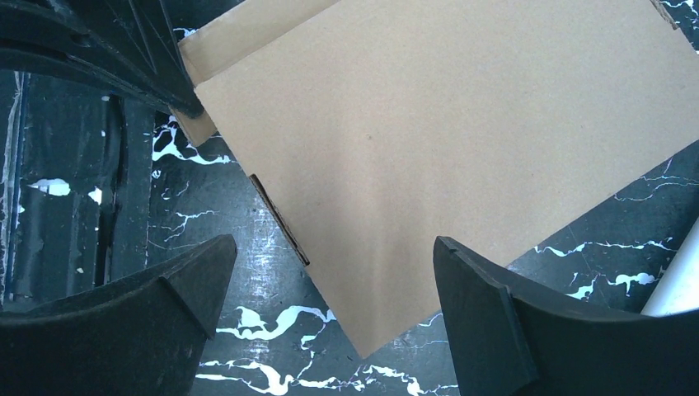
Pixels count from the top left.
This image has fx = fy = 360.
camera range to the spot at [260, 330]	258 millimeters
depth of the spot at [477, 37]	208 millimeters
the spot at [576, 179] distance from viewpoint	204 millimeters
